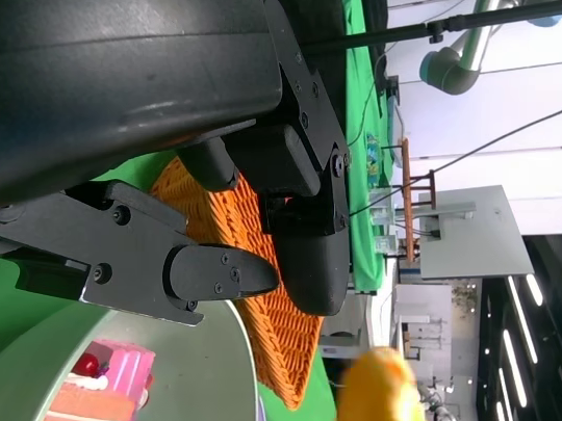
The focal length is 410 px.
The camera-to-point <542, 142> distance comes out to 2.01 m.
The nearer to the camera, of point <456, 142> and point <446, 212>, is point <446, 212>.
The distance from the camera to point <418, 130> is 2.19 m.
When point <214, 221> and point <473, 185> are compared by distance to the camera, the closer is point <214, 221>.
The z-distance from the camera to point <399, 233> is 1.25 m.
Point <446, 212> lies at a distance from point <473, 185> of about 0.72 m.
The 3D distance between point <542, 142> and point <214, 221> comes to 2.22 m.
